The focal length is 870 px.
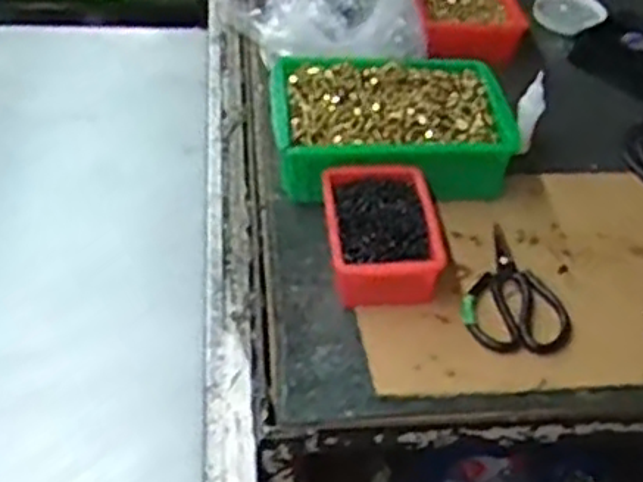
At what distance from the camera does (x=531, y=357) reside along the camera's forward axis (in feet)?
2.51

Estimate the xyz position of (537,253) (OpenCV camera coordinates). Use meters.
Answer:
(0.218, 0.013, 0.871)

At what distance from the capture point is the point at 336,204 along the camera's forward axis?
0.82 m

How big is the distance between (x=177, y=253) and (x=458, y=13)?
58.1 cm

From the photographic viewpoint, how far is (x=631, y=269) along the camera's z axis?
2.837 ft

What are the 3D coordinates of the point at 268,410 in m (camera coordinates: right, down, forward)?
(-0.043, 0.139, 0.714)

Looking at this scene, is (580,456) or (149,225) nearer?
(149,225)

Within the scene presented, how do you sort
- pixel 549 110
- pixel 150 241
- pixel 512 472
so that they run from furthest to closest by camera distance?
pixel 512 472 → pixel 549 110 → pixel 150 241

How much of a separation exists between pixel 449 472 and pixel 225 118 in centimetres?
56.1

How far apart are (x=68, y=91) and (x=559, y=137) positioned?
0.59m

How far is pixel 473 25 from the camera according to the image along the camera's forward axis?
118.6 cm

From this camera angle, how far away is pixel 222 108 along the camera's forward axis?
3.445 ft

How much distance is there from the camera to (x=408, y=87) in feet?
3.15

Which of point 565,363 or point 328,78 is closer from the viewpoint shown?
point 565,363

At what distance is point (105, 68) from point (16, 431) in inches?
21.34

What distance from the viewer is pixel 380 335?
0.77 metres

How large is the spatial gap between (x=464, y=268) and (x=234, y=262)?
22.5 cm

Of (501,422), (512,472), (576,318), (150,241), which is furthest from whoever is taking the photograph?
(512,472)

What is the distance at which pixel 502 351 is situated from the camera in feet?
2.51

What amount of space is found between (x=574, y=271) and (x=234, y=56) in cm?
53.1

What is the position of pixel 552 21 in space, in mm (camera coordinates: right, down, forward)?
(337, -321, 1259)

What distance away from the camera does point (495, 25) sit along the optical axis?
115.9 centimetres

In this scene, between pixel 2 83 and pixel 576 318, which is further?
pixel 2 83
